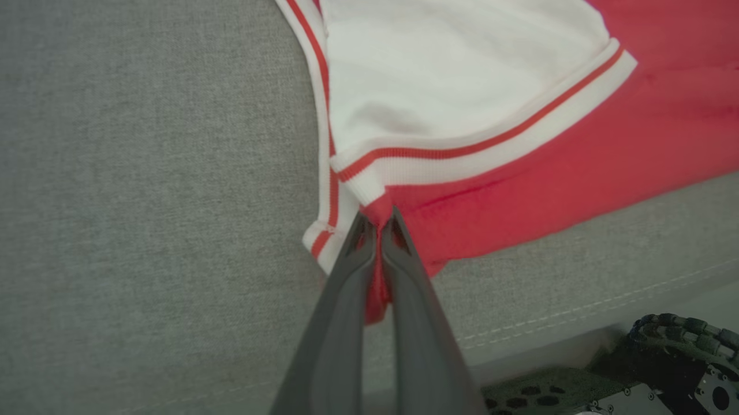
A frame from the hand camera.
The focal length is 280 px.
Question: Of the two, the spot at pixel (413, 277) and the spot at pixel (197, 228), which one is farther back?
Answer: spot at pixel (197, 228)

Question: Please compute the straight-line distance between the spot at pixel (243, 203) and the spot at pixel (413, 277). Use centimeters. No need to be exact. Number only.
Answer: 8

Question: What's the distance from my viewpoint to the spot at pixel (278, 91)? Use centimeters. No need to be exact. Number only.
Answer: 12

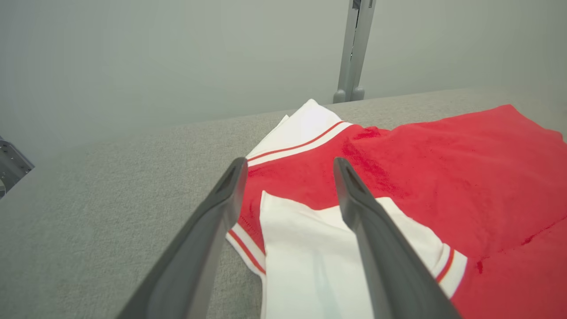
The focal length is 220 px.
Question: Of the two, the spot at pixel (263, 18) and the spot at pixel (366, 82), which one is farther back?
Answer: spot at pixel (366, 82)

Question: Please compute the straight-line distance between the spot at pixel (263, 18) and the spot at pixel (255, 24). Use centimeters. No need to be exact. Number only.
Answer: 2

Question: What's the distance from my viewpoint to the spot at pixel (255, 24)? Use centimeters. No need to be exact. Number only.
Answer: 52

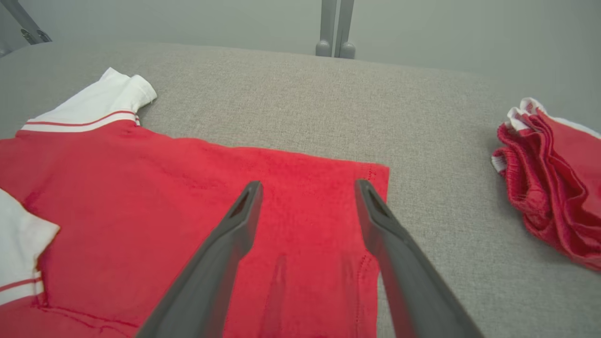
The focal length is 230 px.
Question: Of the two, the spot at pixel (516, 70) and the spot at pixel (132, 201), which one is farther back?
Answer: spot at pixel (516, 70)

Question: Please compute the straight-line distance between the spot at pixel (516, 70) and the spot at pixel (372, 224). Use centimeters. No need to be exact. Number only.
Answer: 79

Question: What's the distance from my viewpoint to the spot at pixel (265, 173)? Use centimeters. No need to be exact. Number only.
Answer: 22

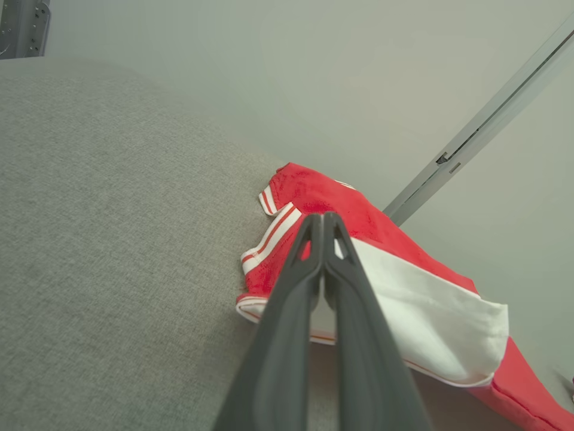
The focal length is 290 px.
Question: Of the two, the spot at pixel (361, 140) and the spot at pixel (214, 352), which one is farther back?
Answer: spot at pixel (361, 140)

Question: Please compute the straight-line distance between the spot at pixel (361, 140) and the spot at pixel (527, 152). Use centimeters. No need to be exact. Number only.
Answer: 42

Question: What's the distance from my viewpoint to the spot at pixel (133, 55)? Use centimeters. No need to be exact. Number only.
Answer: 70

